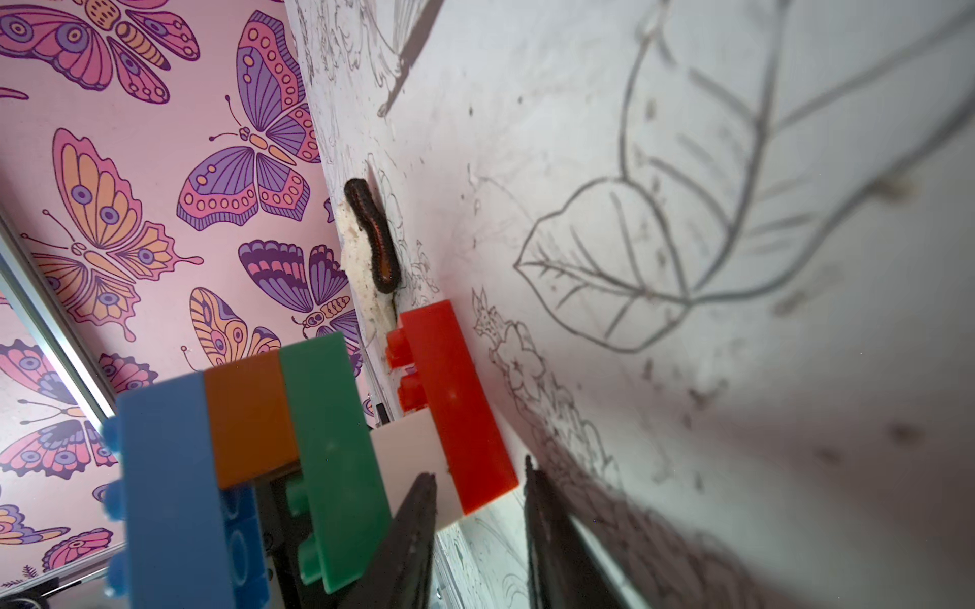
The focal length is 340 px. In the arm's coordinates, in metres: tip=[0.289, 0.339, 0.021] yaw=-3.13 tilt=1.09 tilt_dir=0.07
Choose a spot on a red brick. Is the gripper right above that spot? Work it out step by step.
Red brick: at (454, 400)
Spot straight below the gripper: (525, 470)
Offset right in the picture ≈ -0.026 m
Offset up in the picture ≈ 0.008 m
Picture right, in the arm's axes = (cos(yaw), sin(yaw)) = (cos(-3.13), sin(-3.13)) = (-1.000, -0.012)
Picture up, in the arm's axes = (-sin(yaw), cos(yaw)) = (0.012, -1.000)
Move = offset right · picture right + offset up · picture up = -0.026 · (-1.000, -0.012) + 0.008 · (0.012, -1.000) = (0.026, -0.008) m
Target = tip + move = (0.289, 0.339) + (0.026, -0.008) = (0.315, 0.331) m
Distance to move = √(0.026² + (-0.008)²) = 0.027 m
Lined up (within 0.02 m)? 0.027 ≥ 0.02, so no
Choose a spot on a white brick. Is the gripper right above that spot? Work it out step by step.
White brick: at (406, 459)
Spot straight below the gripper: (525, 470)
Offset right in the picture ≈ -0.019 m
Offset up in the picture ≈ 0.000 m
Picture right, in the arm's axes = (cos(yaw), sin(yaw)) = (cos(-3.13), sin(-3.13)) = (-1.000, -0.012)
Picture up, in the arm's axes = (-sin(yaw), cos(yaw)) = (0.012, -1.000)
Move = offset right · picture right + offset up · picture up = -0.019 · (-1.000, -0.012) + 0.000 · (0.012, -1.000) = (0.019, 0.000) m
Target = tip + move = (0.289, 0.339) + (0.019, 0.000) = (0.308, 0.339) m
Distance to move = √(0.019² + 0.000²) = 0.019 m
Lined up (within 0.02 m)? 0.019 < 0.02, so yes
